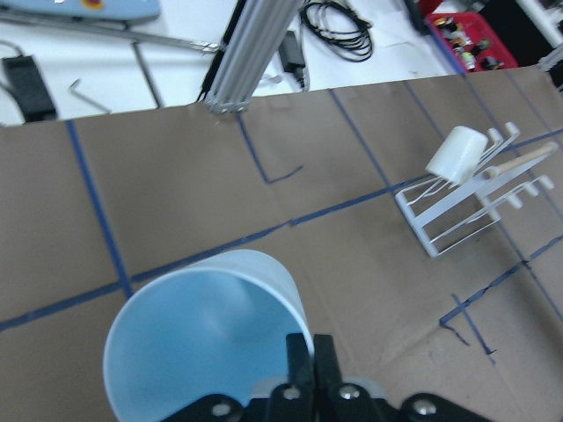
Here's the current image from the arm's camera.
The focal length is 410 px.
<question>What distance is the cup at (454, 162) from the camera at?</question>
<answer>60.8 cm.</answer>
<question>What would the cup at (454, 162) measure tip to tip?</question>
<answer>8.5 cm.</answer>
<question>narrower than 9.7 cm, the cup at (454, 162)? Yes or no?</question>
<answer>Yes.</answer>
